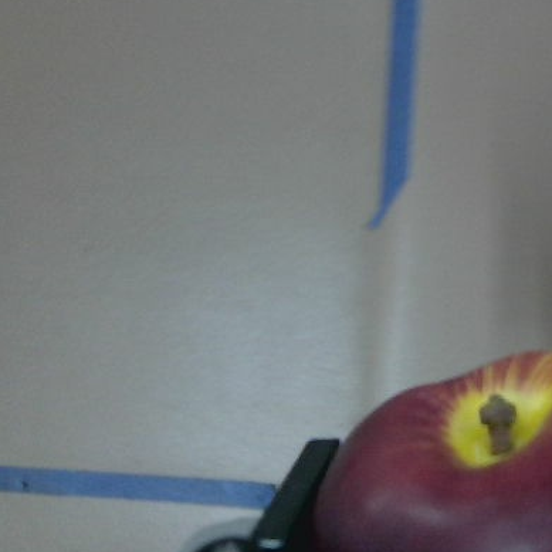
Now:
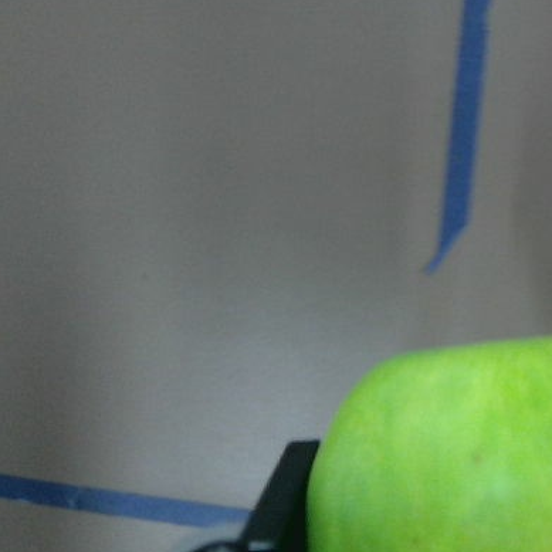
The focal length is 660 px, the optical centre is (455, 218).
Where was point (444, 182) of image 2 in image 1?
[385, 137]
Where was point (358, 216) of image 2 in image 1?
[301, 175]
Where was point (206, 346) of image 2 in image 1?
[152, 315]
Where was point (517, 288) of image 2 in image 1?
[460, 238]
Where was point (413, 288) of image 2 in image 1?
[358, 244]
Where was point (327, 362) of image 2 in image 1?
[275, 323]
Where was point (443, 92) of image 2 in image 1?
[379, 49]
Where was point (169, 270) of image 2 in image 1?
[112, 239]
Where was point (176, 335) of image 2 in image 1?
[122, 305]
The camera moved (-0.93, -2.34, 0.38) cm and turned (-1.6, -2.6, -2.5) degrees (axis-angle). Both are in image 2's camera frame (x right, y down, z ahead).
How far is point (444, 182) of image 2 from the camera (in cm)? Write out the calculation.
Match in image 1: (385, 137)
Lens distortion: small
Without the rotation = (385, 137) rotated by (1.6, 2.6, 2.5) degrees = (419, 116)
Disparity in y = 116 - 182 = -66 px
Pixels from centre = 116 - 218 = -102 px
Depth = (focal length * move down - pixels from centre * move ahead) / disparity = (660 * (-2.34) - (-102) * 0.38) / (-66) = (-1544.4 - (-38.76)) / (-66) = -1505.64 / (-66) = 22.8 cm
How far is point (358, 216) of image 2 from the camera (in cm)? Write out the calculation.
Match in image 1: (301, 175)
Lens distortion: small
Without the rotation = (301, 175) rotated by (1.6, 2.6, 2.5) degrees = (334, 151)
Disparity in y = 151 - 216 = -65 px
Pixels from centre = 151 - 218 = -67 px
Depth = (focal length * move down - pixels from centre * move ahead) / disparity = (660 * (-2.34) - (-67) * 0.38) / (-65) = (-1544.4 - (-25.46)) / (-65) = -1518.94 / (-65) = 23.4 cm
